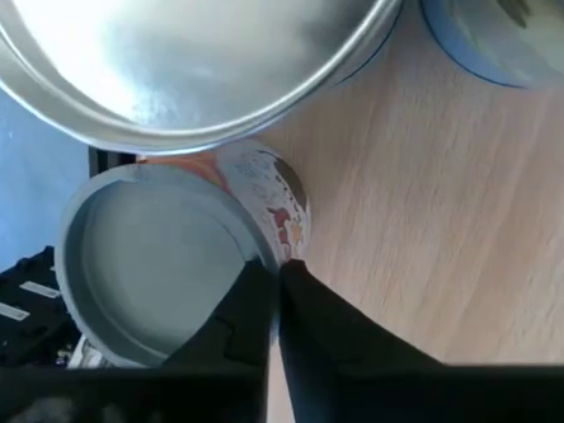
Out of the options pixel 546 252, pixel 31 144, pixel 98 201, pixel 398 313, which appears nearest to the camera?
pixel 98 201

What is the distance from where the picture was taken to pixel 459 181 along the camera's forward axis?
0.461 feet

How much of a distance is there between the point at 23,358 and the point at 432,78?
0.347m

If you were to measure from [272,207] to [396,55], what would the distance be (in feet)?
0.209

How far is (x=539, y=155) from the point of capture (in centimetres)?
13.2

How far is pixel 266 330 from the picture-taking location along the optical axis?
0.067 meters

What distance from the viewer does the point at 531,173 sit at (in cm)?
13.4

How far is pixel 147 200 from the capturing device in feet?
0.358

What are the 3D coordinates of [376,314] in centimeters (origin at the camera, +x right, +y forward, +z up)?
(3.6, 16.5, -4.0)

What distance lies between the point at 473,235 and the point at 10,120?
1351 mm

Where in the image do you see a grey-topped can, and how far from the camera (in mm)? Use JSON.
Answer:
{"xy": [168, 263], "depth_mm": 114}

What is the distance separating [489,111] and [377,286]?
0.071m

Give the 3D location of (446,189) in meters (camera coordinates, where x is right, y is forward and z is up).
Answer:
(0.054, 0.143, 0.007)

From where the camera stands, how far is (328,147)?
0.148m

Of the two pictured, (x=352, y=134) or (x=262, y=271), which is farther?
(x=352, y=134)

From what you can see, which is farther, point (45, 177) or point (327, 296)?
point (45, 177)

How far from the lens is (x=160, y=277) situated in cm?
11.6

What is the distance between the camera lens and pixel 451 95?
132mm
